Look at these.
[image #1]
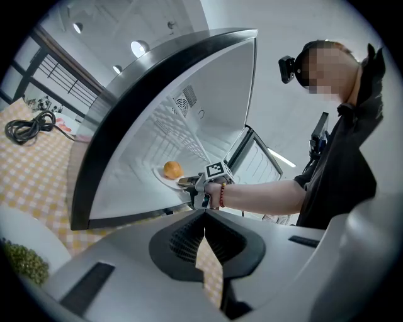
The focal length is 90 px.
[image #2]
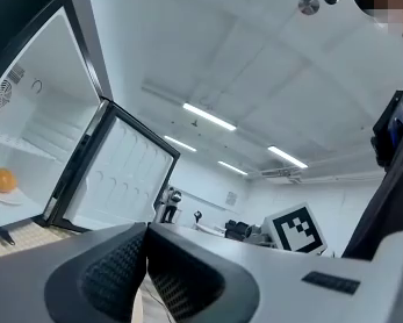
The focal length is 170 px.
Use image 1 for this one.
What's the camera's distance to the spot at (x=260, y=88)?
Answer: 2008 mm
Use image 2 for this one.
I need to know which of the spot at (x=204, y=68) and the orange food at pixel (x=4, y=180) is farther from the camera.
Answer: the spot at (x=204, y=68)
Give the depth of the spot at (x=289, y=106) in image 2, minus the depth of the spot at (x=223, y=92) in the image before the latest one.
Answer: 3640 mm
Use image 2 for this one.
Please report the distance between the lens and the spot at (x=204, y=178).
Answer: 6566 mm
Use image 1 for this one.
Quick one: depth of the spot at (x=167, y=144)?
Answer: 396 mm
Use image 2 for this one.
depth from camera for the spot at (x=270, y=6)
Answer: 2011 mm
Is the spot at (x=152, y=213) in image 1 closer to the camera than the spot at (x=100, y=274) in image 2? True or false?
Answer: false
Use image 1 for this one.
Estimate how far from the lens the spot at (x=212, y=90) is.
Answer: 317 mm
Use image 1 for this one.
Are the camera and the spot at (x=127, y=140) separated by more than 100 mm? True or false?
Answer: false
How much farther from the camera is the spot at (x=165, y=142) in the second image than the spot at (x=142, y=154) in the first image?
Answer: 438 mm
